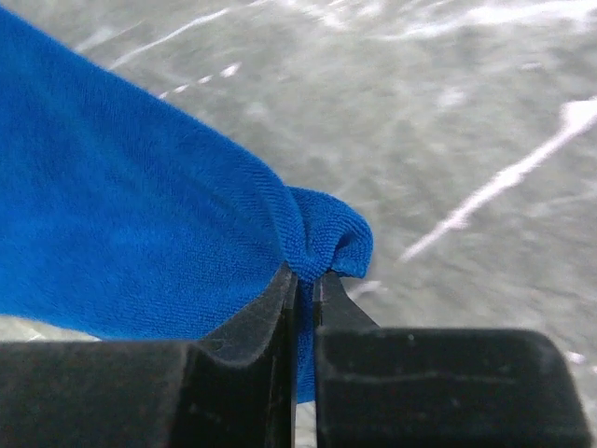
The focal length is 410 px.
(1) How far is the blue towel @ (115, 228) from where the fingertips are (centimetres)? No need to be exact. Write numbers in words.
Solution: eight centimetres
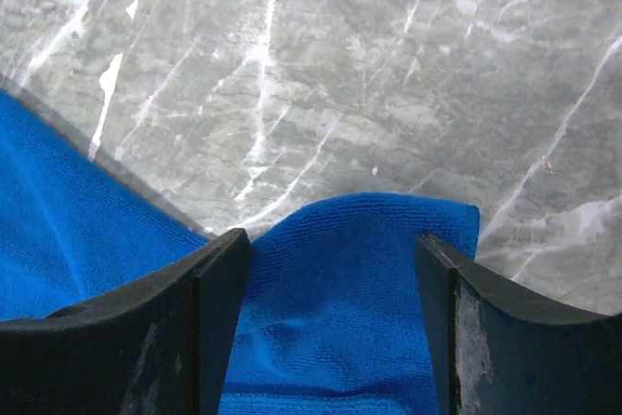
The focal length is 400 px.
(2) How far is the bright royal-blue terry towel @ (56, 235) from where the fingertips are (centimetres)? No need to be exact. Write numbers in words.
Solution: sixteen centimetres
